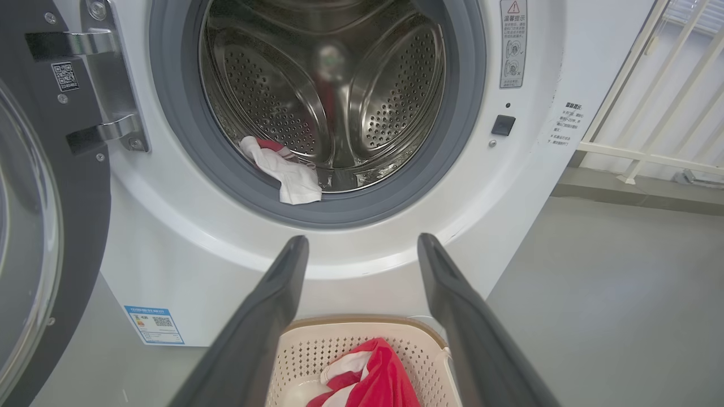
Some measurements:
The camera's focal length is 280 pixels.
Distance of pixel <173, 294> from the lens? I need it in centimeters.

39.4 cm

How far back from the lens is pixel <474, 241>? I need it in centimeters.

37.5 cm

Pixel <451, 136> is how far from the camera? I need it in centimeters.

31.1 cm

